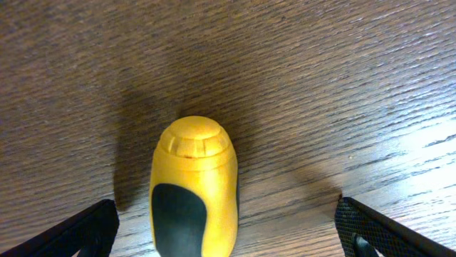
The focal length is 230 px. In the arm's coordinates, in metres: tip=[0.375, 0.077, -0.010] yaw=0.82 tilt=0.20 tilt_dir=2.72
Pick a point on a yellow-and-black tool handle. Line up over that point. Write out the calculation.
Yellow-and-black tool handle: at (194, 192)
Where the gripper would land: (226, 210)
Gap right in the image ≈ -0.008 m
Gap up in the image ≈ 0.024 m
Image right, in the arm's axes = (cos(yaw), sin(yaw)) = (cos(0.82), sin(0.82)) = (0.682, 0.731)
Image up, in the arm's axes = (-sin(yaw), cos(yaw)) = (-0.731, 0.682)
Move = gap right * image right + gap up * image up = -0.008 * (0.682, 0.731) + 0.024 * (-0.731, 0.682) = (-0.023, 0.011) m
Target = tip + move = (0.375, 0.077) + (-0.023, 0.011) = (0.352, 0.088) m
Length of the move = sqrt((-0.023)^2 + 0.011^2) = 0.025 m
Lined up before moving (within 0.02 m)? 0.025 >= 0.02, so no
